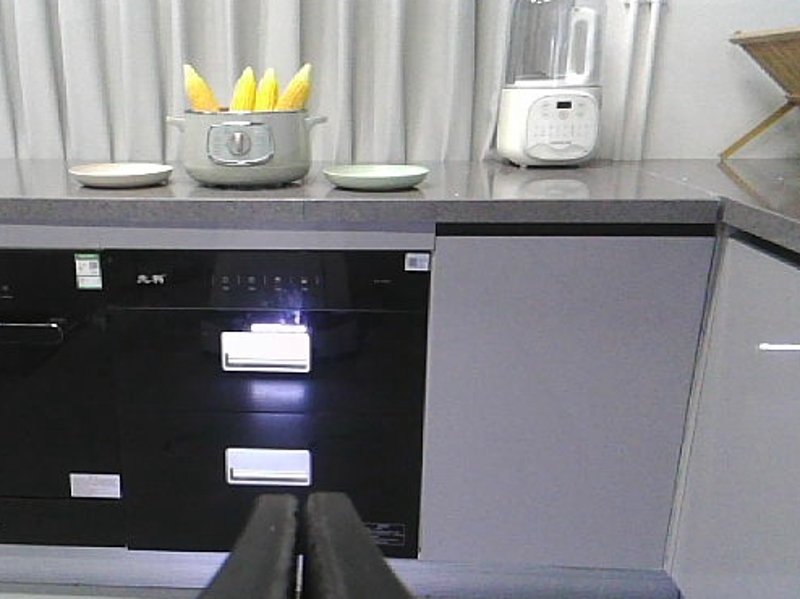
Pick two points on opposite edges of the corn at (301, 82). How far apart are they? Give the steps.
Real size ~ 9.5 cm
Edge pixels: (288, 109), (310, 65)
Size in pixels = sqrt((310 - 288)**2 + (109 - 65)**2) = 49 px
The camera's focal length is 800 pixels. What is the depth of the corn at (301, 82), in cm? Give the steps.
Distance = focal length * real size / size in pixels = 800 * 9.5 / 49 = 155.1 cm
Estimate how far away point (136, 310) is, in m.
1.456
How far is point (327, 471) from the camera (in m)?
1.546
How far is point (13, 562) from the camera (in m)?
1.673
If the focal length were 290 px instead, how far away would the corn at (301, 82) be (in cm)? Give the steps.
Distance = focal length * real size / size in pixels = 290 * 9.5 / 49 = 56.2 cm
